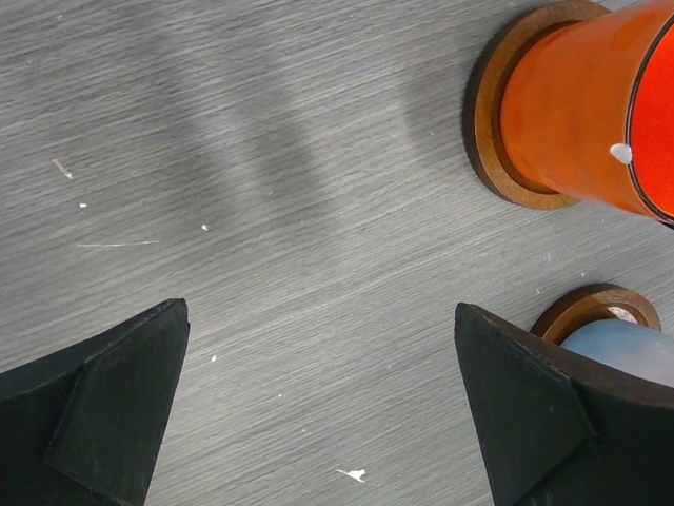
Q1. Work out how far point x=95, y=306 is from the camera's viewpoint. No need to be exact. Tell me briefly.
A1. From the viewpoint of this photo, point x=95, y=306 is 9 inches away.

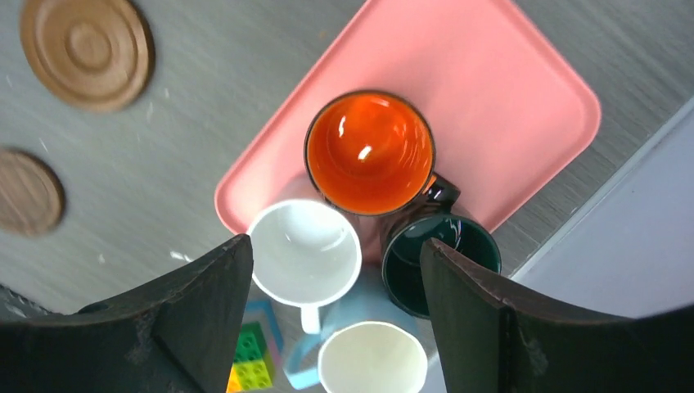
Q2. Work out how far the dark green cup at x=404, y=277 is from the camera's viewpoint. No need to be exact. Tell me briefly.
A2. From the viewpoint of this photo, the dark green cup at x=404, y=277 is 12 inches away.

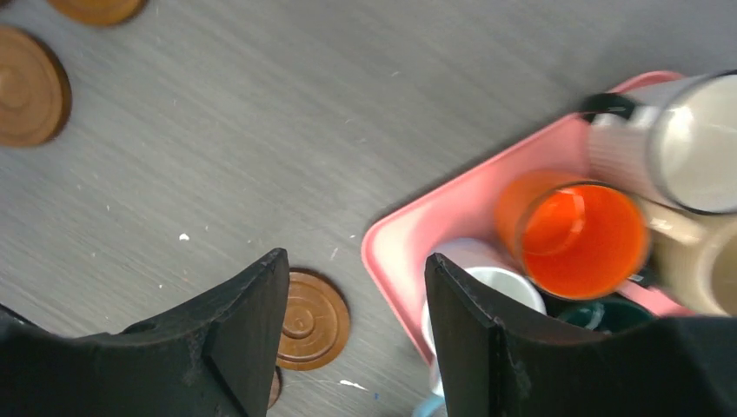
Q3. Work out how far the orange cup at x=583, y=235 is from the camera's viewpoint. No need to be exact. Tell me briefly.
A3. From the viewpoint of this photo, the orange cup at x=583, y=235 is 13 inches away.

